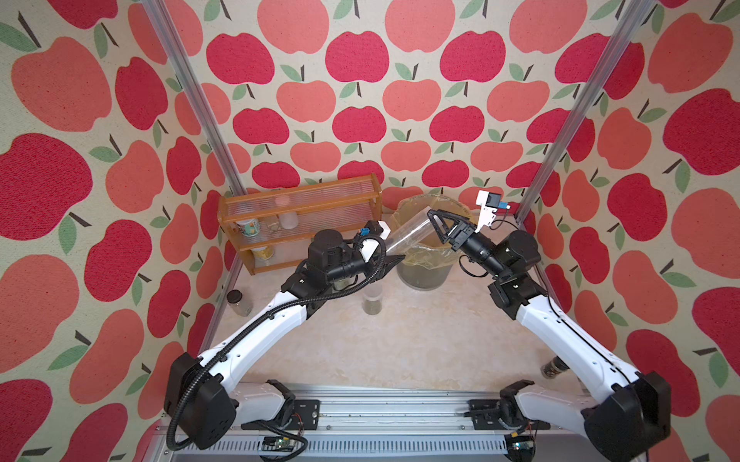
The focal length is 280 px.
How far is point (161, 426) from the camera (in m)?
0.75
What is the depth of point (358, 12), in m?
0.75
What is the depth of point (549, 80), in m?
0.86
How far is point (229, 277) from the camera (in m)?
1.08
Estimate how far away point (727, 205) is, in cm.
53.4
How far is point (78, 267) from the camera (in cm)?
52.9
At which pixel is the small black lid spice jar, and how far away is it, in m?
(244, 308), 0.910 m
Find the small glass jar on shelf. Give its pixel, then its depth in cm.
(274, 229), 96.5 cm
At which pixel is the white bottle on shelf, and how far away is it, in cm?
(289, 220), 96.9 cm
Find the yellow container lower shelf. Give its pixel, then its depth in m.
(262, 253), 1.038 m
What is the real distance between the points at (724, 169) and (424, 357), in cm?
77.7
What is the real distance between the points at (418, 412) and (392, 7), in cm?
108.7
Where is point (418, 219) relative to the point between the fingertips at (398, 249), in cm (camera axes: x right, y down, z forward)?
4.2, -7.0, -3.9
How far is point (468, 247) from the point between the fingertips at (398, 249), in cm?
16.5
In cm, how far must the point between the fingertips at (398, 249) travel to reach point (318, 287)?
23.0
